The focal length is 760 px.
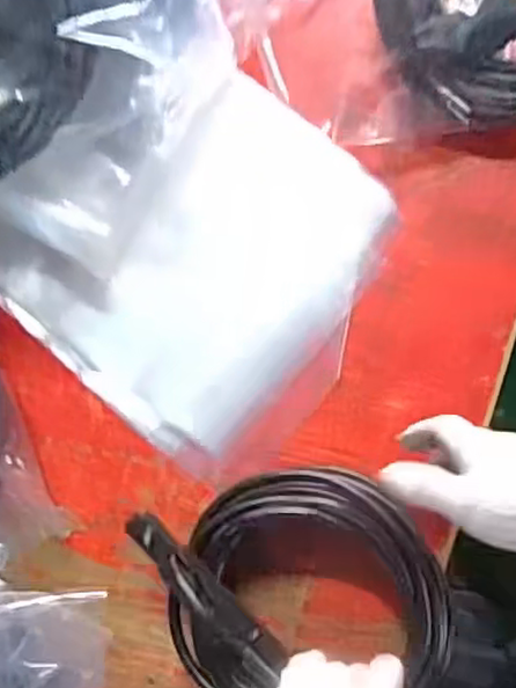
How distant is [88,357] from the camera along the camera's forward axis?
72.8cm

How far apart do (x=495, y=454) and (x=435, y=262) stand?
0.725ft

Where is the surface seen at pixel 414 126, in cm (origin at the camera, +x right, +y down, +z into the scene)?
(13.4, -17.2, 69.3)

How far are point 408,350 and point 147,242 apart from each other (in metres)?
0.250

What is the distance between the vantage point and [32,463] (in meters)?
0.719

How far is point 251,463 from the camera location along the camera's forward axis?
0.690m

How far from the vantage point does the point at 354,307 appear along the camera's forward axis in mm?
699

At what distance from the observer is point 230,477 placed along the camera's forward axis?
689 millimetres

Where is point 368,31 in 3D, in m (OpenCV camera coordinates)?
(0.094, -0.245, 0.705)

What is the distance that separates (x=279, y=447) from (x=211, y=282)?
16.0 cm

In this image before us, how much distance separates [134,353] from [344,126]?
26.6 cm

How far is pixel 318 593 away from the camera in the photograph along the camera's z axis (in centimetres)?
66.7

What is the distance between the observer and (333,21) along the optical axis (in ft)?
2.344

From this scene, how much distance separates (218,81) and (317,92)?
3.39 inches

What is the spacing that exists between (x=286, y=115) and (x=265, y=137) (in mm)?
24

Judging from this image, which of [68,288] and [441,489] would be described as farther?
[68,288]

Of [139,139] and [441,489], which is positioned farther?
[139,139]

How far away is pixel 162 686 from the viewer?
687 millimetres

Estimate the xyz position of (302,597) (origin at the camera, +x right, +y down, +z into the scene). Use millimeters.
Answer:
(40, 233, 667)

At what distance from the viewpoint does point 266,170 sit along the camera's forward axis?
2.320 ft
